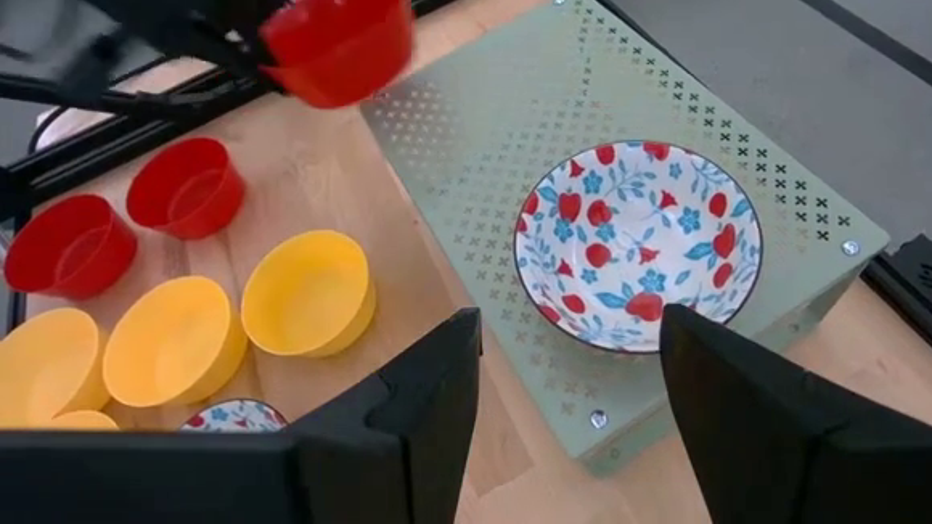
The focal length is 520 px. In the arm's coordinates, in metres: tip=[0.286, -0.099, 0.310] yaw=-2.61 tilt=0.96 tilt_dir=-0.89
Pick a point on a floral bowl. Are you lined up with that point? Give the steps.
Floral bowl: at (638, 246)
Spot straight below the gripper: (621, 505)
Offset right in the image ≈ 0.028 m
Offset up in the image ≈ 0.119 m
Image right, in the arm's axes = (cos(yaw), sin(yaw)) = (cos(-2.61), sin(-2.61)) = (-0.862, -0.507)
Image up, in the arm's axes = (-sin(yaw), cos(yaw)) = (0.507, -0.862)
Move = offset right × image right + offset up × image up = 0.028 × (-0.862, -0.507) + 0.119 × (0.507, -0.862) = (0.036, -0.117) m
Target = tip + move = (0.286, -0.099) + (0.036, -0.117) = (0.322, -0.216) m
Distance to move = √(0.036² + (-0.117)²) = 0.122 m
Lined up (within 0.02 m)? 0.122 ≥ 0.02, so no
